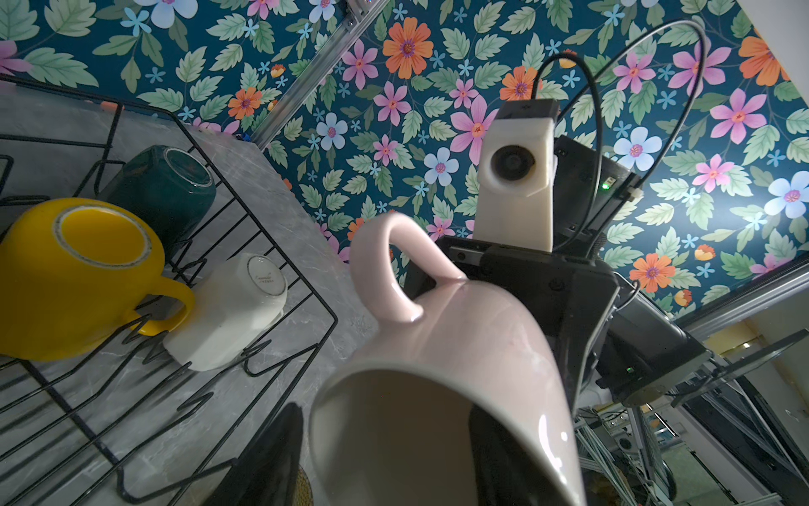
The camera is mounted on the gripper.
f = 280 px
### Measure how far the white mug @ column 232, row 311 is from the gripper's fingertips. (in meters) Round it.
Roughly 0.23 meters.

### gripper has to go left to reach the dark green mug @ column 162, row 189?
Yes.

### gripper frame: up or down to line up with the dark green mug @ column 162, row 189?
Shift up.

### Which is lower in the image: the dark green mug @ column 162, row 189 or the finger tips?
The finger tips are lower in the image.

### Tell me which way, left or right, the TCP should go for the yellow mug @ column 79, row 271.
From what I can see, left.

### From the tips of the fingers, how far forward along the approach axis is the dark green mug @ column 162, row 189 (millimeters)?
Estimated 200 millimeters.

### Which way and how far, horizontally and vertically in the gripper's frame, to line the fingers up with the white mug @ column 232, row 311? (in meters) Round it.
Shift 0.15 meters left and 0.08 meters down.

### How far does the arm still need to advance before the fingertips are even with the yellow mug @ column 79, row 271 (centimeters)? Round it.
Roughly 10 centimeters ahead of the tips.

